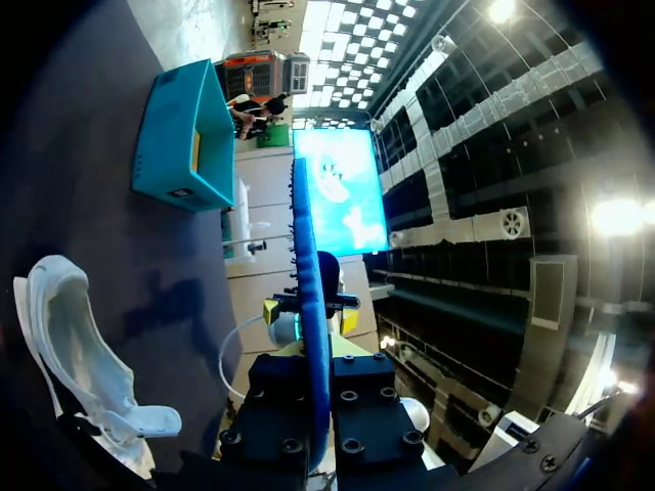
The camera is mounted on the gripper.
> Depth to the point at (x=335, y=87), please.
Around 537.0 cm.
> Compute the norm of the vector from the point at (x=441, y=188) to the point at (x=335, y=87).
My estimate is 447.2 cm.
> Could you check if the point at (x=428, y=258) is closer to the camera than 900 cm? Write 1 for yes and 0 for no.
1
